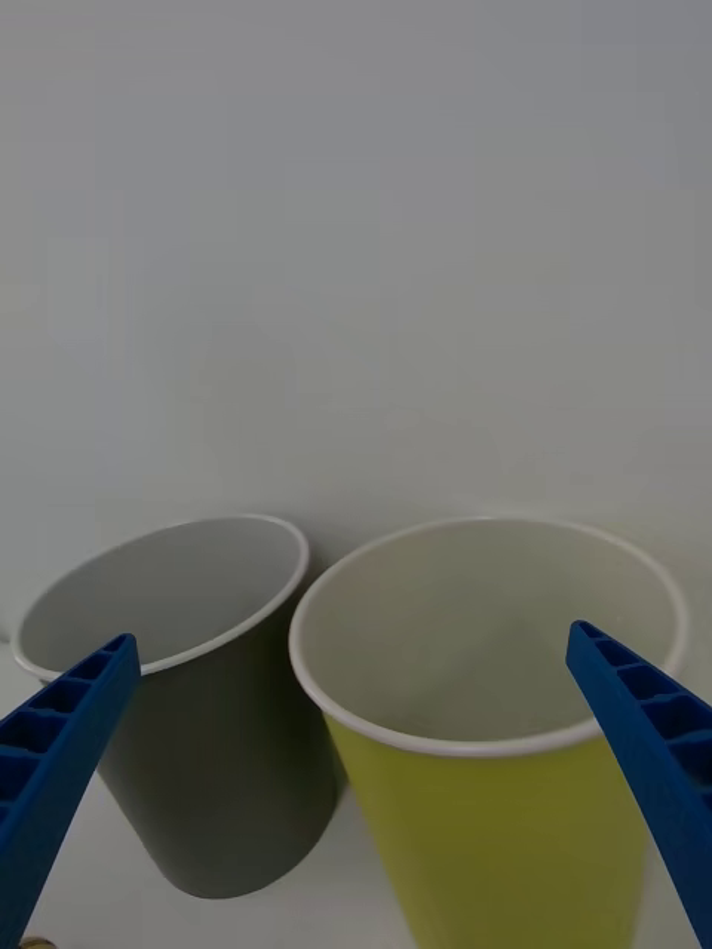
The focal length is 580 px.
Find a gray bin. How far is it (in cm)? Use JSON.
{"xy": [208, 742], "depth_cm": 35.6}
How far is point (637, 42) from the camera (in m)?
0.29
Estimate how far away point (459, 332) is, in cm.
38.5
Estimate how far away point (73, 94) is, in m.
0.46
